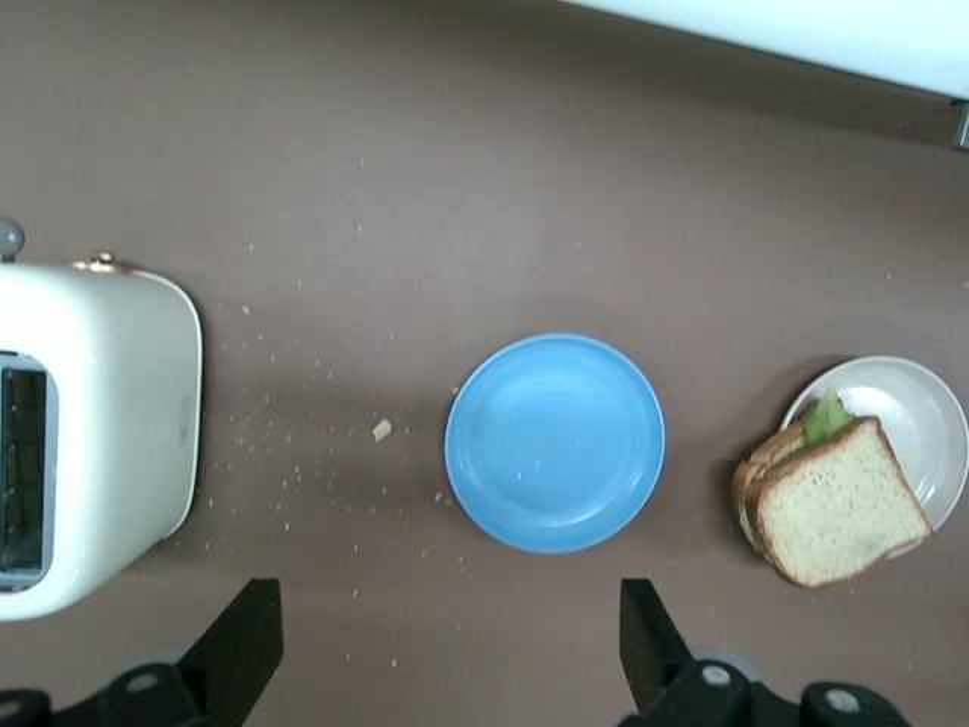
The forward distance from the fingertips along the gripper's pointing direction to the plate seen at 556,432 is 37 centimeters.
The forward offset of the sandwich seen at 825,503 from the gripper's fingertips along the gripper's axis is 32 centimeters.
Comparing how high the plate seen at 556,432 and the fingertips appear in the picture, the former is higher.
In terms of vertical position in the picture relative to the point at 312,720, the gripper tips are further up.
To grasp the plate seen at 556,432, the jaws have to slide right.
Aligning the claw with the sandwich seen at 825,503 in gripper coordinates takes 29 centimeters right and 8 centimeters down.
